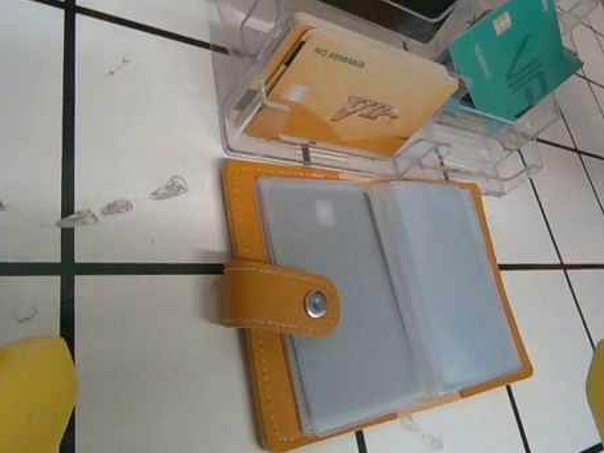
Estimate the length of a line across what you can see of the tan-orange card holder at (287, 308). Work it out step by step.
True size ≈ 10.2 cm
Edges: (325, 170), (398, 414)
Apparent size = sqrt((398 - 325)^2 + (414 - 170)^2) = 255 px
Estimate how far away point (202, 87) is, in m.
0.22
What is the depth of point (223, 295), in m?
0.17
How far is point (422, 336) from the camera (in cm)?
21.8
